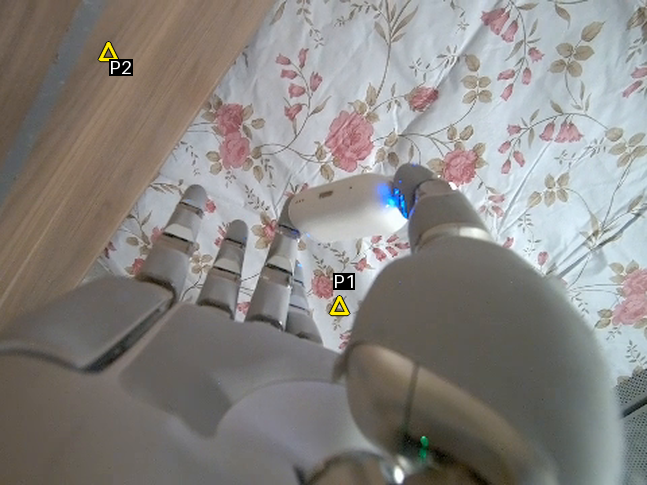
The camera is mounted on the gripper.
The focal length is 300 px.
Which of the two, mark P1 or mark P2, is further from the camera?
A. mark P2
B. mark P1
B
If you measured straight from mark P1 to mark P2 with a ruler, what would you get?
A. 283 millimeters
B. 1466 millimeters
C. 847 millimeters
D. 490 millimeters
D
